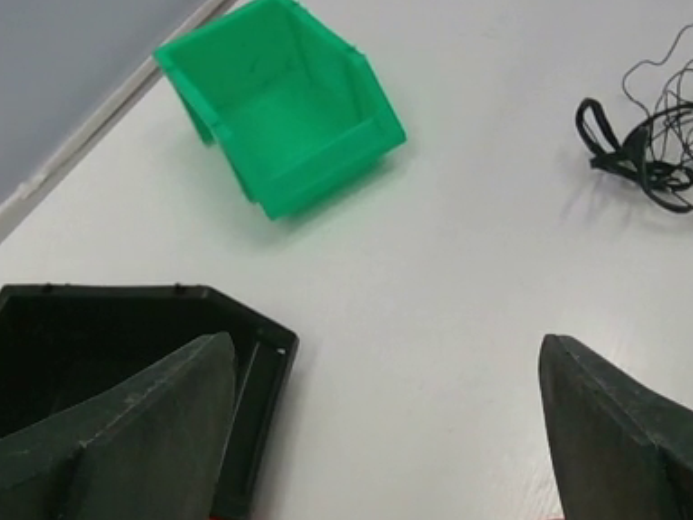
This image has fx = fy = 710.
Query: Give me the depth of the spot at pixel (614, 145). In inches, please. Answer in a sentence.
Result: The scene depth at the spot at pixel (614, 145) is 18.7 inches.
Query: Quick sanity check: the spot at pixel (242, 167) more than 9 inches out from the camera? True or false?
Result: True.
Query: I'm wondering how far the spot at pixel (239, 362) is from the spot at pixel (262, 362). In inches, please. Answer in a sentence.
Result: The vector from the spot at pixel (262, 362) to the spot at pixel (239, 362) has a length of 1.3 inches.
